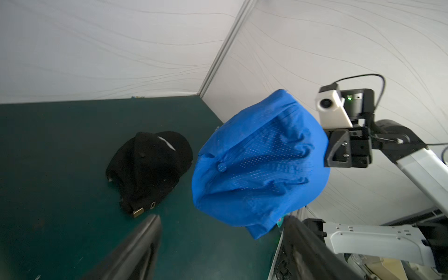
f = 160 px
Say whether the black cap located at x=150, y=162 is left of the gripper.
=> Yes
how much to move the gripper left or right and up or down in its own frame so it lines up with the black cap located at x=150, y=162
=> Left 17.3 centimetres and down 14.0 centimetres
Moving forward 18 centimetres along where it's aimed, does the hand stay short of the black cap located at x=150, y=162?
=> Yes
